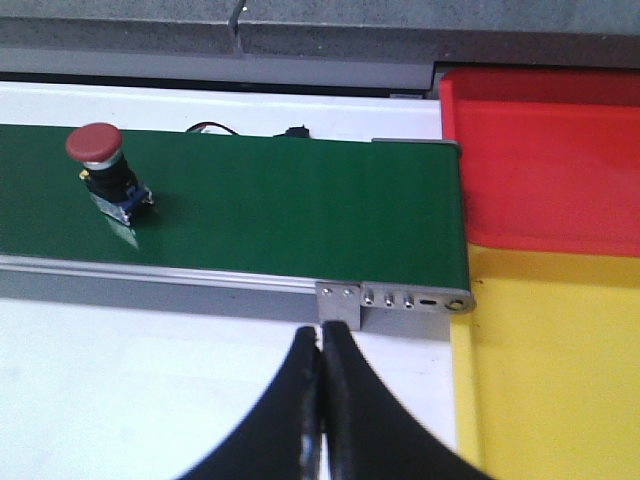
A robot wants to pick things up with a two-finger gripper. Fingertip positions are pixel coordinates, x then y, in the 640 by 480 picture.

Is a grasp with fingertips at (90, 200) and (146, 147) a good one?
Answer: Yes

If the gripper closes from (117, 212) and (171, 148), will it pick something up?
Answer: No

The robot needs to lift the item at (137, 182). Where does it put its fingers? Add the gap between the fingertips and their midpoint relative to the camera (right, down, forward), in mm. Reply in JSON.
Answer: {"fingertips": [[70, 186], [147, 153]], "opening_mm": 60, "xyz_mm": [-156, -45, 374]}

